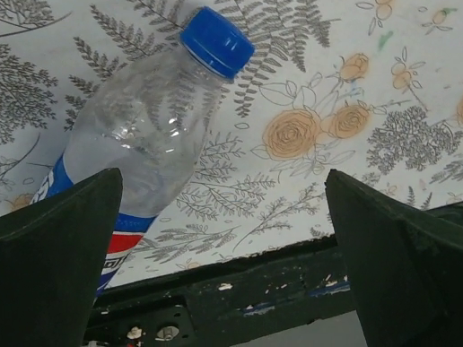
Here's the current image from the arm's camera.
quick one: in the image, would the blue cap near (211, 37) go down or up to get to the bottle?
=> down
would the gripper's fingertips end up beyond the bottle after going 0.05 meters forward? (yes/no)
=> yes
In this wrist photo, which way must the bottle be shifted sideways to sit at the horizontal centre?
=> right
